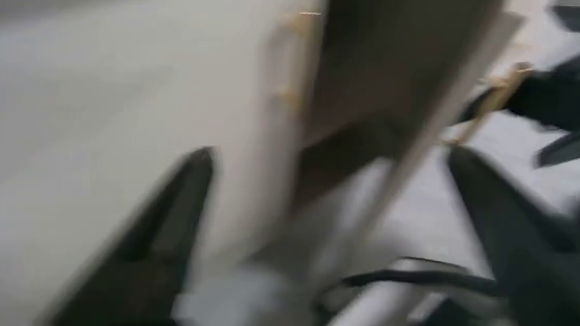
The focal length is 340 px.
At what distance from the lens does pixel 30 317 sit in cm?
38.8

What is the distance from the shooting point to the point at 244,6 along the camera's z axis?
0.823ft

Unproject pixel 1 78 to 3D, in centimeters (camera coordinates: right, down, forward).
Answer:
(-15.3, -4.5, 18.8)

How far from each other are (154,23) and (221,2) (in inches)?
1.89

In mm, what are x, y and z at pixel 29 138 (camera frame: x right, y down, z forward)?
(-165, -15, 222)

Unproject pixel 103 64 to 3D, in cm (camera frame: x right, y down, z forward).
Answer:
(-11.6, -6.1, 21.7)

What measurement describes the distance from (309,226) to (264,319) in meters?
0.26

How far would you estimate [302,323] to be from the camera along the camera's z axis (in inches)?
31.19

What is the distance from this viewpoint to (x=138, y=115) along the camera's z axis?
0.27 m

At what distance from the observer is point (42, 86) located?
20.4 cm

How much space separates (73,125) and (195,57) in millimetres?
95

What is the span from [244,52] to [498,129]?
120.7cm

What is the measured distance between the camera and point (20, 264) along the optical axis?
1.006 ft

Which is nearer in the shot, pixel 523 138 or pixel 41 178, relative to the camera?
pixel 41 178

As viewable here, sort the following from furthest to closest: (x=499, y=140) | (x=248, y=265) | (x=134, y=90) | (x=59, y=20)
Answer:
(x=499, y=140) > (x=248, y=265) > (x=134, y=90) > (x=59, y=20)

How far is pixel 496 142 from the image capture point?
116.0 cm

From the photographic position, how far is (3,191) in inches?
9.39

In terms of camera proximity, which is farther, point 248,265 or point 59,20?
point 248,265

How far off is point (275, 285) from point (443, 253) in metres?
0.48

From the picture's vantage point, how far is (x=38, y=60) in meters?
0.19

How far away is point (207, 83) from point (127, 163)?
0.10 metres

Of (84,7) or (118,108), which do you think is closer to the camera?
(84,7)

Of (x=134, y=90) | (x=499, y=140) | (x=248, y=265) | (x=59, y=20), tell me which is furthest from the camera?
(x=499, y=140)
